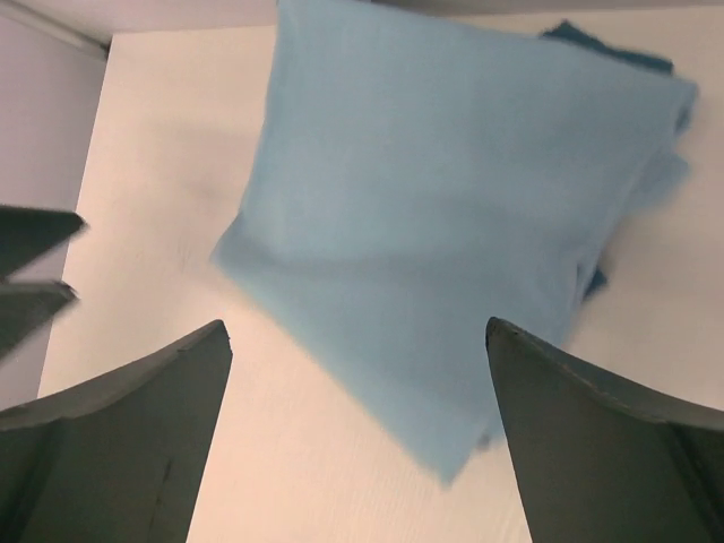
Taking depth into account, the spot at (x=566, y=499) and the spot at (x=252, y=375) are thirty-two centimetres apart.
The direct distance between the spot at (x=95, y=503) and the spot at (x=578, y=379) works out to nine centimetres.
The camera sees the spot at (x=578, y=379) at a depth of nine centimetres.
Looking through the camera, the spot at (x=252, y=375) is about thirty-eight centimetres away.
